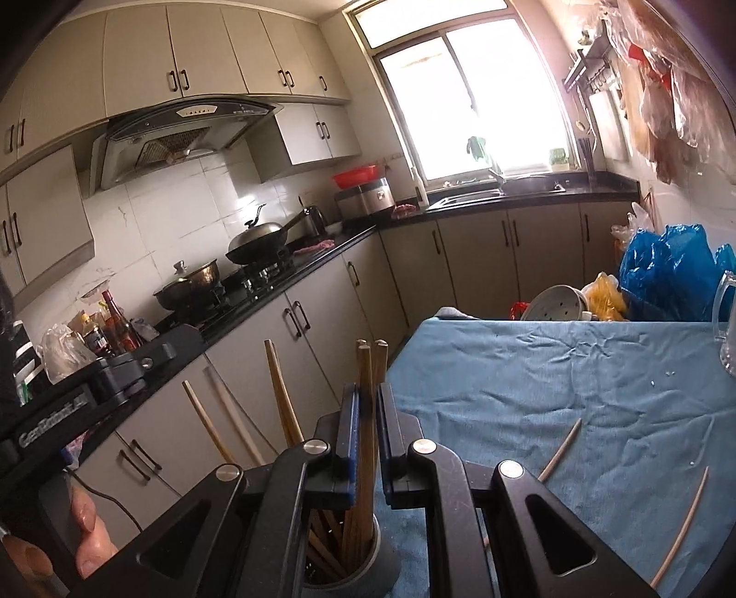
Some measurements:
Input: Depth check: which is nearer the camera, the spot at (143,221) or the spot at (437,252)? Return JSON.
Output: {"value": "spot at (143,221)"}
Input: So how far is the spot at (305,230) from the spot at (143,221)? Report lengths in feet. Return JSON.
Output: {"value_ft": 3.4}
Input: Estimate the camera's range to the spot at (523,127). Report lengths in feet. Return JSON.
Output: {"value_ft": 4.1}
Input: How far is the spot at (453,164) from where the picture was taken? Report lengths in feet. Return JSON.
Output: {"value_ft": 5.6}
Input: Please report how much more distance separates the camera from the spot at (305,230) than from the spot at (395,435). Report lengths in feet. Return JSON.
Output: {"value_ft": 5.6}
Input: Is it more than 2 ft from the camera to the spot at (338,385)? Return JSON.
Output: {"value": true}
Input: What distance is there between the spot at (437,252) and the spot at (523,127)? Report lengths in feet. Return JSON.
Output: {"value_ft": 3.5}
